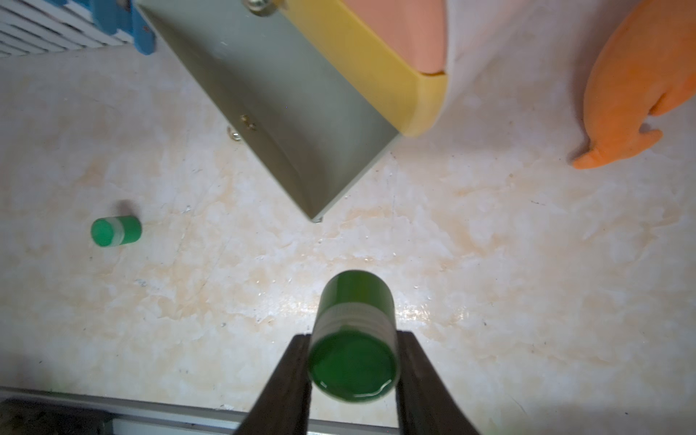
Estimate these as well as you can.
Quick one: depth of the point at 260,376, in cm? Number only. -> 30.4
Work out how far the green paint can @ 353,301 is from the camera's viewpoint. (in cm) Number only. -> 8.7
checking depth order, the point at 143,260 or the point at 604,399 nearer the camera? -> point at 604,399
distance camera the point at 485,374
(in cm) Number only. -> 26.0
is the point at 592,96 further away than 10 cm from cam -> Yes
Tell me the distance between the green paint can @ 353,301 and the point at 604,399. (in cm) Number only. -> 33.0
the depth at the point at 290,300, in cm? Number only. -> 29.1
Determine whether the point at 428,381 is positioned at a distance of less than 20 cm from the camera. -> Yes
